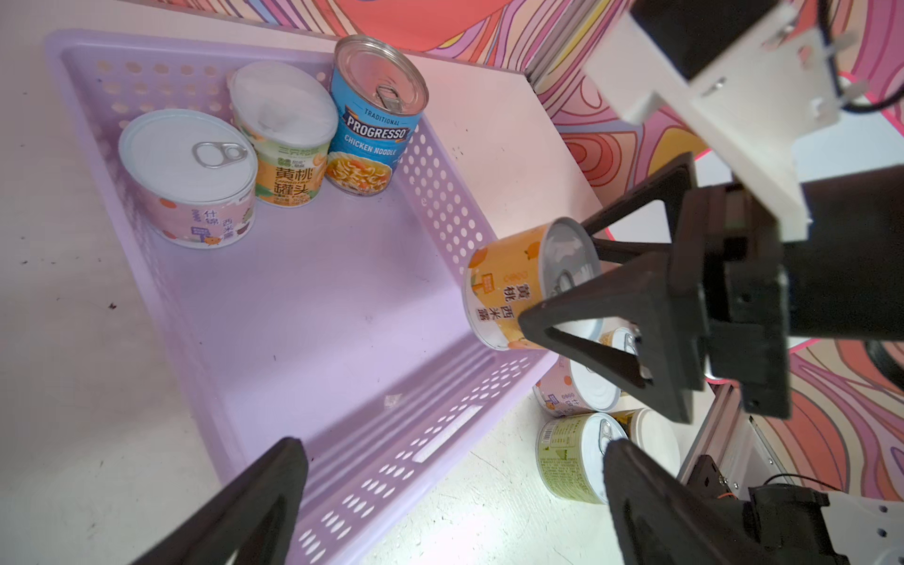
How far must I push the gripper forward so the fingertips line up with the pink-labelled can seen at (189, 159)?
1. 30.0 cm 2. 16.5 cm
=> 2.
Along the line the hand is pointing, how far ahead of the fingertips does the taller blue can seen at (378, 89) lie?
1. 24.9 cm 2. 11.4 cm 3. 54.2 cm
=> 1.
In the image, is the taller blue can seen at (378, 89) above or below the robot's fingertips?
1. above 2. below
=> 1.
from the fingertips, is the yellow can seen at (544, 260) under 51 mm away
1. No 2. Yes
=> 1.
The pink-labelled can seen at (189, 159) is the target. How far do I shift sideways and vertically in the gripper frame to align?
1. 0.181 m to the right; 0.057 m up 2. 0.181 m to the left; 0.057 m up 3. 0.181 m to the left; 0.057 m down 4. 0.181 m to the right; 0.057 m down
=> 2.
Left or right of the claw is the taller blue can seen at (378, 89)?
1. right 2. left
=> 2.
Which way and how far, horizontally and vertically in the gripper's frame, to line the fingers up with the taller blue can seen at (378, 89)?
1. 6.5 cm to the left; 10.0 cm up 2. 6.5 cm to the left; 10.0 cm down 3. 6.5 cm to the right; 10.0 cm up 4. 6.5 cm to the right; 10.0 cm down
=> 1.
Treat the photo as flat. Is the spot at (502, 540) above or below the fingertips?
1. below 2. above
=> 1.
